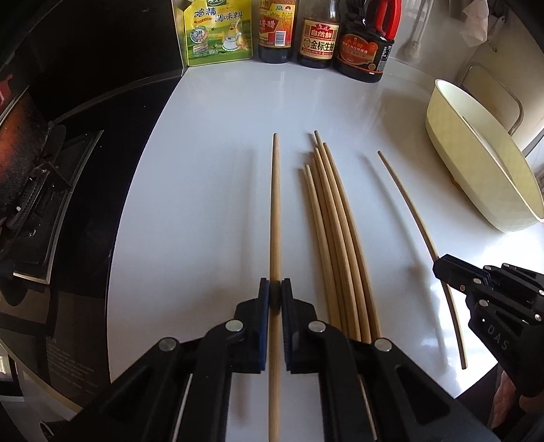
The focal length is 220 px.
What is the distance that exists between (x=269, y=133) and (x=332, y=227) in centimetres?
12.6

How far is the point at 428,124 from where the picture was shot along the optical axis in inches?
9.18

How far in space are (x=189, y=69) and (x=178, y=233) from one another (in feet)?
1.131

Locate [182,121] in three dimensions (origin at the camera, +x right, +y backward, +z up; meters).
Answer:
(-0.111, -0.230, 0.125)

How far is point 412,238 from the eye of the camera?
0.171 meters

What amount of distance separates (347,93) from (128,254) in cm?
35.8

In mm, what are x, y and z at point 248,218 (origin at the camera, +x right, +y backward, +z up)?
(-19, -173, 2)

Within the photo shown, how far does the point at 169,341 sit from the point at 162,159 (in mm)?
193

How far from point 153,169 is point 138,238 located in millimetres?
77

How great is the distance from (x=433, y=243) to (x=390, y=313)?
0.297 feet

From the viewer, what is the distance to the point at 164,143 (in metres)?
0.212

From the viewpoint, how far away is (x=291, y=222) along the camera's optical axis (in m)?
0.173

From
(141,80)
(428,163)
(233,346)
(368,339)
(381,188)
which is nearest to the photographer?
(233,346)

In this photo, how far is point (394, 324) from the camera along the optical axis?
0.447 feet

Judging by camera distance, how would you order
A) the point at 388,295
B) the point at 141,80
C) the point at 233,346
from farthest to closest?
the point at 141,80 → the point at 388,295 → the point at 233,346

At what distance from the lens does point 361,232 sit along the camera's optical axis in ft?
0.563

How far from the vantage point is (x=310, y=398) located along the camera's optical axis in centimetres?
11.1

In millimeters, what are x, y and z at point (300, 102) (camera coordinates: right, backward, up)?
(38, -255, 160)

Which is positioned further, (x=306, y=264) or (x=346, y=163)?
(x=346, y=163)

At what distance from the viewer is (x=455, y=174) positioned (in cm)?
19.9

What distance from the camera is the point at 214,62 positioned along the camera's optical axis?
317 mm

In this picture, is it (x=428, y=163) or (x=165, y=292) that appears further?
(x=428, y=163)

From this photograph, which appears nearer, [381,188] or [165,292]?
[165,292]
